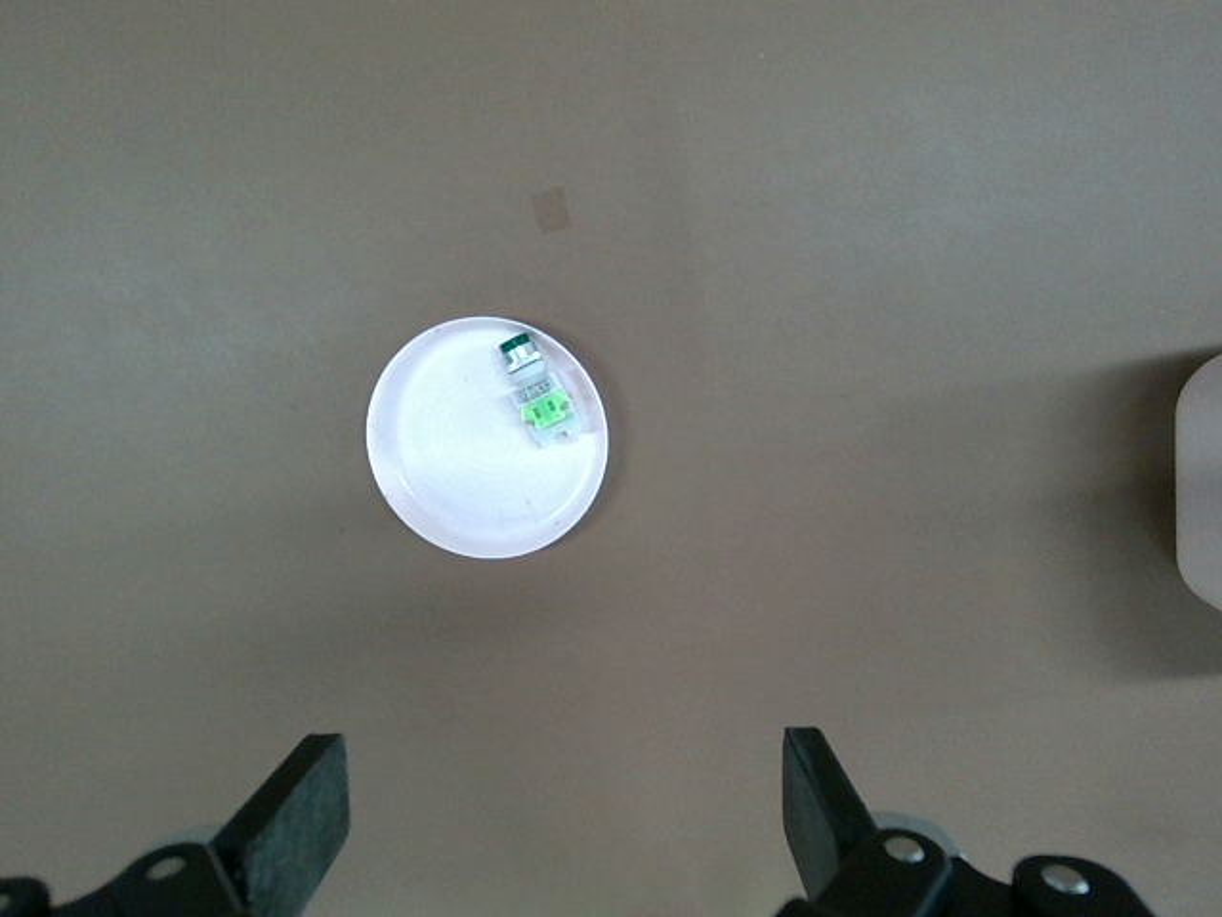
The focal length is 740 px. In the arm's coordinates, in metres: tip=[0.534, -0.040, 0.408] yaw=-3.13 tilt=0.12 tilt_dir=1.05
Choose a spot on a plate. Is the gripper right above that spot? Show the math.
Plate: pixel (464, 476)
Spot straight below the gripper: (637, 443)
Gap right in the picture ≈ -0.135 m
Gap up in the picture ≈ -0.024 m
Picture right, in the arm's axes = (cos(yaw), sin(yaw)) = (cos(-3.13), sin(-3.13)) = (-1.000, -0.012)
Picture up, in the arm's axes = (-sin(yaw), cos(yaw)) = (0.012, -1.000)
Move = gap right × picture right + gap up × picture up = -0.135 × (-1.000, -0.012) + (-0.024) × (0.012, -1.000) = (0.135, 0.026) m
Goal = tip + move = (0.534, -0.040) + (0.135, 0.026) = (0.669, -0.014) m
Distance to move = √(0.135² + 0.026²) = 0.137 m
Lined up (within 0.02 m)? 0.137 ≥ 0.02, so no
